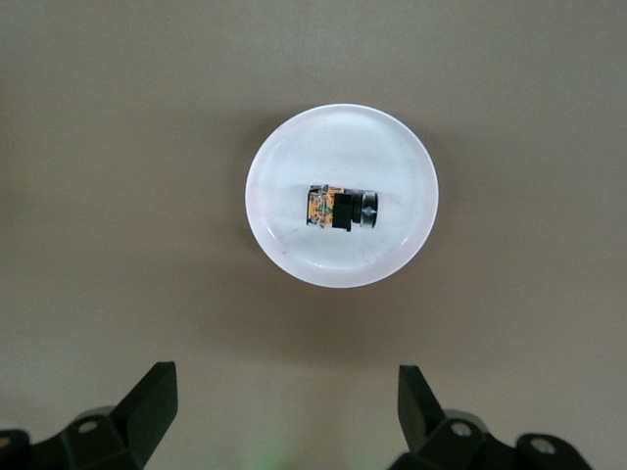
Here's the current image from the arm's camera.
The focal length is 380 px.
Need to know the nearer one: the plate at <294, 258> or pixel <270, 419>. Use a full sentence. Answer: Of the plate at <294, 258> and pixel <270, 419>, the one in front from the camera's view is the plate at <294, 258>.
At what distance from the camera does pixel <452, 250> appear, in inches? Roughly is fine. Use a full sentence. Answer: Along the camera's viewing axis, pixel <452, 250> is 16 inches out.
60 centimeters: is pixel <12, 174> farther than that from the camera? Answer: No.
